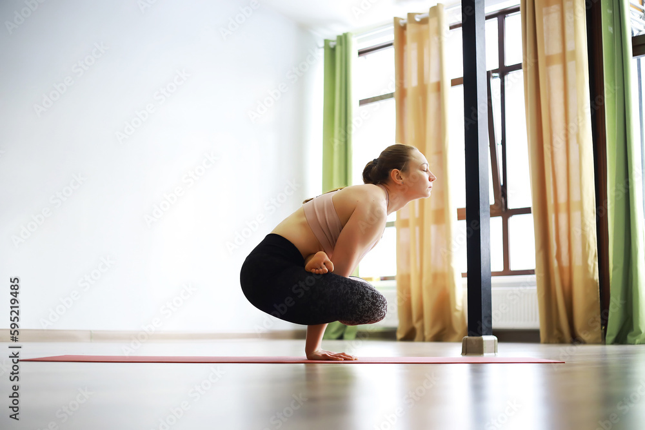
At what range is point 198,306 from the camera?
196 inches

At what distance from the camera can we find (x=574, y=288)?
4.31 meters

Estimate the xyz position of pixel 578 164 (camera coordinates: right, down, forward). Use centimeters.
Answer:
(200, -40, 444)

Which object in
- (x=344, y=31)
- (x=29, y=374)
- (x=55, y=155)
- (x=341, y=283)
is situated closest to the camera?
(x=29, y=374)

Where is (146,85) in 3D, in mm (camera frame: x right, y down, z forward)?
(-1477, -1089, 4785)

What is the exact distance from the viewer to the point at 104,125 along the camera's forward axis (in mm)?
4441

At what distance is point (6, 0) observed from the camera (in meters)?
3.95

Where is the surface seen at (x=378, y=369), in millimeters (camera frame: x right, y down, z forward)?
(144, 394, 1456)

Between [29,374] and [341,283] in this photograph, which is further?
[341,283]

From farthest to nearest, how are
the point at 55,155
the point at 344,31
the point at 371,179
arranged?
1. the point at 344,31
2. the point at 55,155
3. the point at 371,179

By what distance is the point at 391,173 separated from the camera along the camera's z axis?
6.53ft

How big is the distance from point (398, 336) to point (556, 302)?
4.62 feet

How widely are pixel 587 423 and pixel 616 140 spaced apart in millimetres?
4148

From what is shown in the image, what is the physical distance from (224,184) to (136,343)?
202cm

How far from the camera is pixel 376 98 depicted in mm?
6020

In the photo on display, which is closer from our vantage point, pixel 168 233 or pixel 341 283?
pixel 341 283

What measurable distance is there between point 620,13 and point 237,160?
345 cm

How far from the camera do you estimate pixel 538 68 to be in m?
4.77

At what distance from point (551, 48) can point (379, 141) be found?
1.94 m

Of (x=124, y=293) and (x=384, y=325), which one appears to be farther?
(x=384, y=325)

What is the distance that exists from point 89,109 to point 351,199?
3232 millimetres

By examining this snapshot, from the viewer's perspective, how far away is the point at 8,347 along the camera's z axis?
121 inches

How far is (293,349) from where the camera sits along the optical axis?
3174mm
